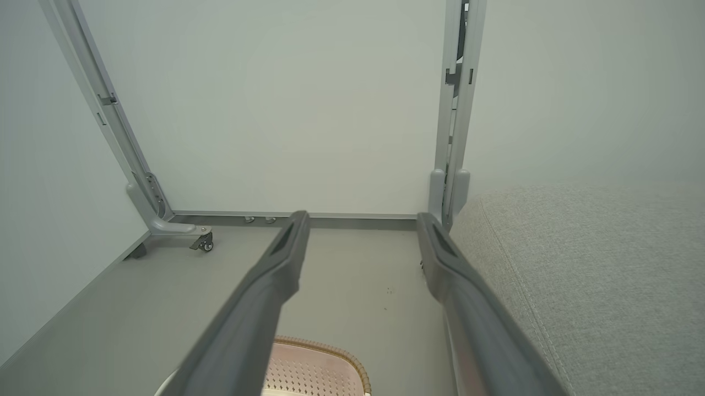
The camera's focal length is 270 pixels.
**Question:** Find the depth of the point at (205, 174). (Unit: mm) Format: JSON
**Answer:** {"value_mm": 900}

**Question:** Estimate how far from the lens the point at (126, 181) is. (Unit: mm) Format: JSON
**Answer:** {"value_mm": 811}

**Question:** Can you tell how far the point at (528, 165) is from the camera? (Unit: mm) Format: JSON
**Answer:** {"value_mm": 734}

**Question:** How far is the point at (59, 53) from me, looking through this camera? (Unit: mm) Format: JSON
**Answer:** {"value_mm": 622}

